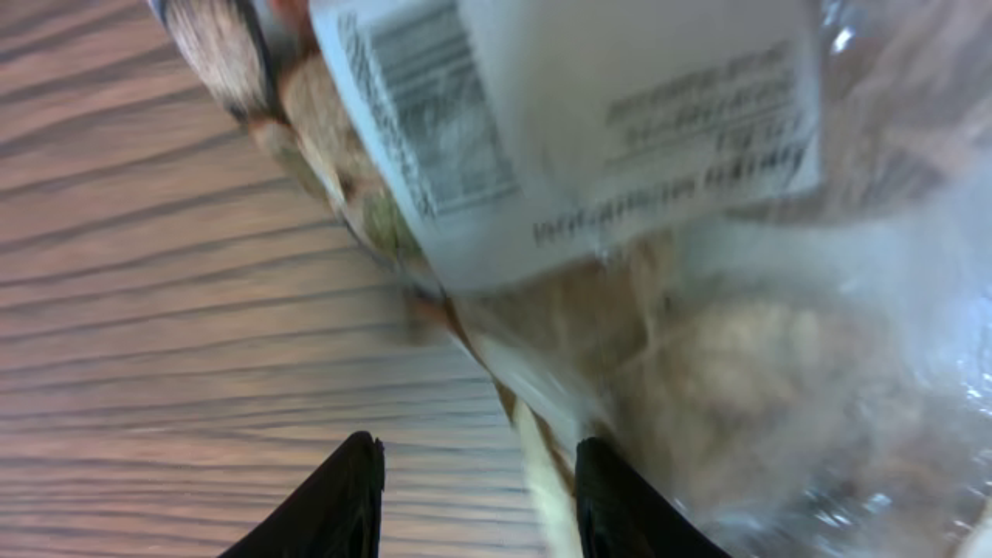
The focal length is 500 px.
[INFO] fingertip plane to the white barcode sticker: 0.017 metres.
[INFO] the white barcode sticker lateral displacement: 0.014 metres right.
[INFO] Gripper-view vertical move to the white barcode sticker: Up.
